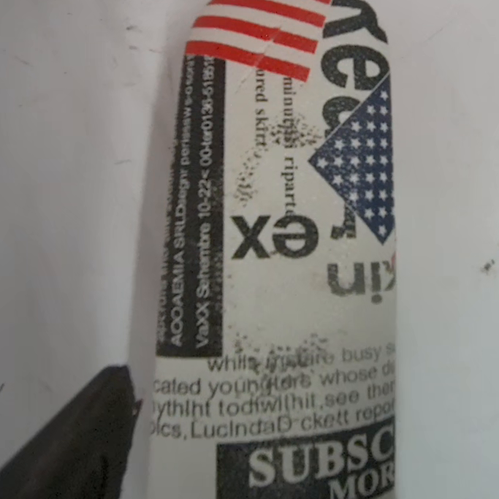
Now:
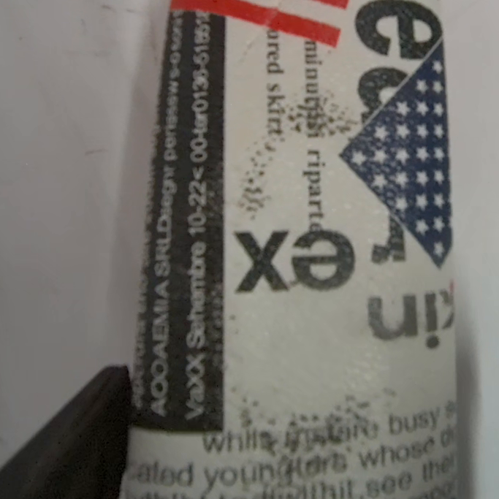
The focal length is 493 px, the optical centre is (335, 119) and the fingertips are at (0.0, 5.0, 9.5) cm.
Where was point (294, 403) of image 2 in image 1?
[273, 338]
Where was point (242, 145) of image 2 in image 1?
[236, 153]
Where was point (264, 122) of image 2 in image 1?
[253, 137]
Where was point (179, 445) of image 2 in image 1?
[190, 366]
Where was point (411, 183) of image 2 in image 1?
[361, 181]
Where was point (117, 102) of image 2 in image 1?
[141, 122]
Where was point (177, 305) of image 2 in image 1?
[190, 267]
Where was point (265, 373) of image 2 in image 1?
[252, 316]
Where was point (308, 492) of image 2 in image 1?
[282, 400]
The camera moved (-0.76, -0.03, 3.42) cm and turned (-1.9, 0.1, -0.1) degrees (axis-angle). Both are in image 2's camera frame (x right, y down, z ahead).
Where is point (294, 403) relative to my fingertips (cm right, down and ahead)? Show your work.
Same point in image 1: (273, 338)
Lens distortion: small
Corrected for the turn = (273, 338) rotated by (1.9, -0.1, 0.1) degrees = (273, 319)
Parallax in y = 319 − 403 = -84 px
Pixels from centre = 319 − 119 = 200 px
Depth = (focal length × move down − pixels from centre × move ahead) ÷ parallax = (493 × (-0.03) − 200 × 3.42) ÷ (-84) = (-14.79 − 684) ÷ (-84) = -698.79 ÷ (-84) = 8.3 cm
Right of the camera ≈ -0.7 cm
Down from the camera ≈ 4.5 cm
From the fingertips = (right, down, depth) − fingertips = (-0.7, 4.5, 8.3) − (0.0, 5.0, 9.5) = (-0.7, -0.5, -1.2) cm
Between the fingers? maybe
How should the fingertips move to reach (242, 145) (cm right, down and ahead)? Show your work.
Same point in image 1: (236, 153)
Lens distortion: small
Corrected for the turn = (236, 153) rotated by (1.9, -0.1, 0.1) degrees = (235, 136)
Parallax in y = 136 − 145 = -9 px, too small to triangulate
Estimated depth ≈ 8.9 cm
Right of the camera = (x − centre x) × depth ÷ focal length = (242 − 335) × 8.9 ÷ 493 = -1.7 cm
Down from the camera = (y − centre y) × depth ÷ focal length = (145 − 119) × 8.9 ÷ 493 = 0.5 cm
From the fingertips = (right, down, depth) − fingertips = (-1.7, 0.5, 8.9) − (0.0, 5.0, 9.5) = (-1.7, -4.5, -0.6) cm
Between the fingers? no
